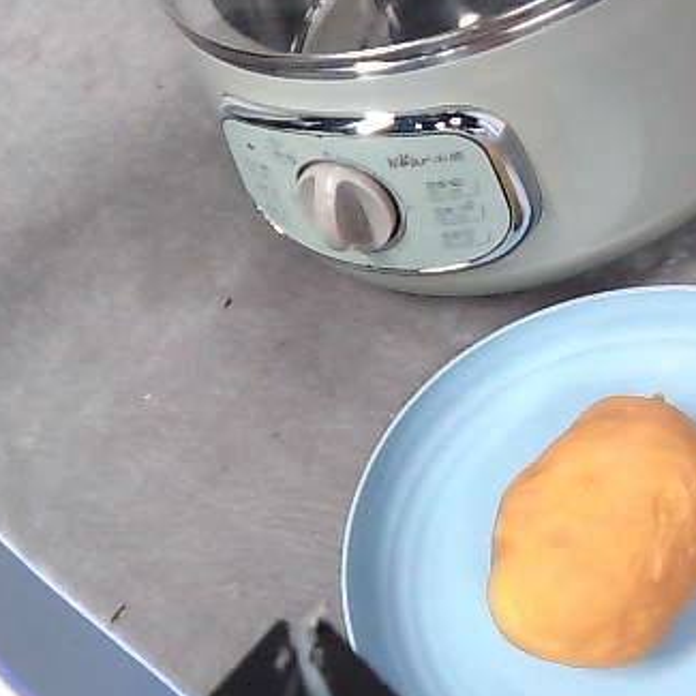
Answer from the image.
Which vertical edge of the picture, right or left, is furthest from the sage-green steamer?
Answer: Left.
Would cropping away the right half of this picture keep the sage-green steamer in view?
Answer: No.
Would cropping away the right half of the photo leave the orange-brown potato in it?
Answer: No.
